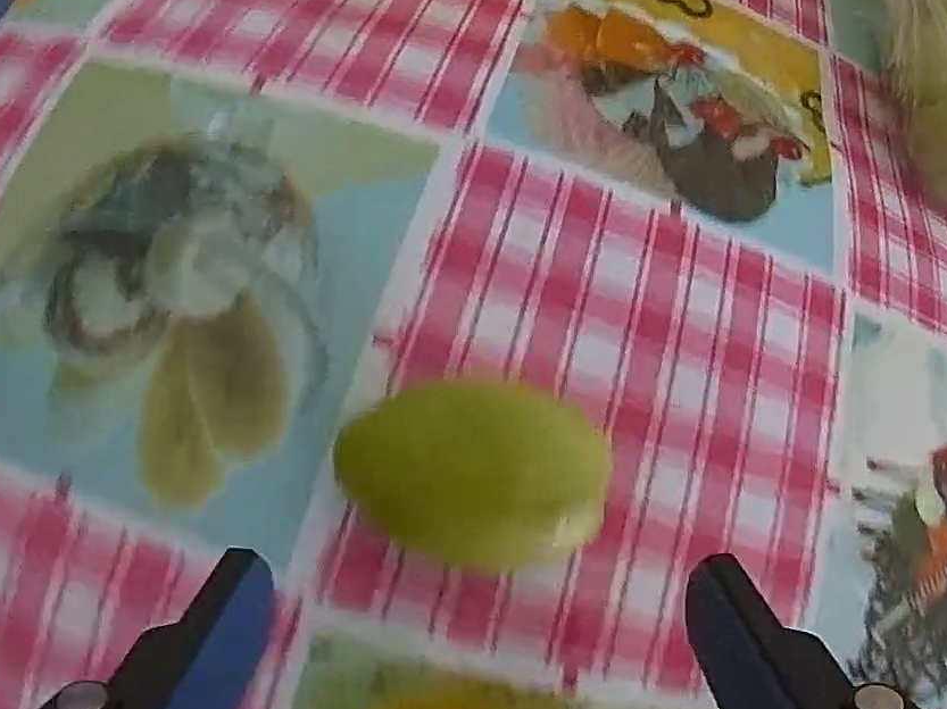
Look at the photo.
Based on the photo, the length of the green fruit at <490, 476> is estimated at 0.053m.
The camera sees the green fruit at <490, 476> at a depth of 0.125m.
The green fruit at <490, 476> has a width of 0.036m.
